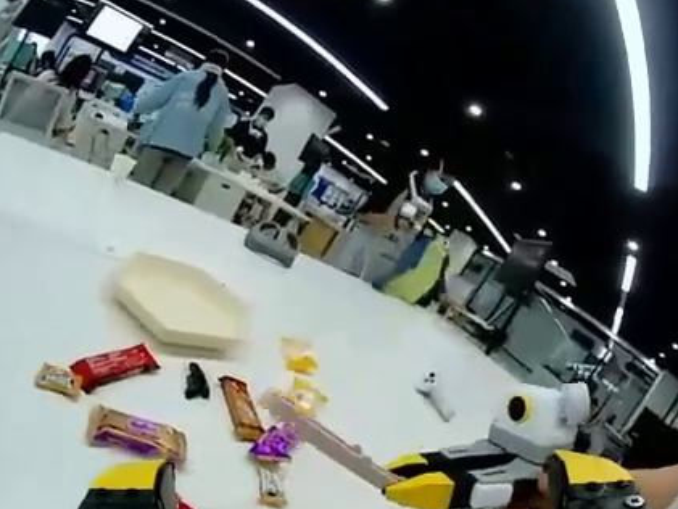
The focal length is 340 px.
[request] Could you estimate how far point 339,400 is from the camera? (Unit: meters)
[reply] 0.46
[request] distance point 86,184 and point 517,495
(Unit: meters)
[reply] 0.97
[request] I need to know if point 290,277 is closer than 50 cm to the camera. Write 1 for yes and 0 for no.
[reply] 0
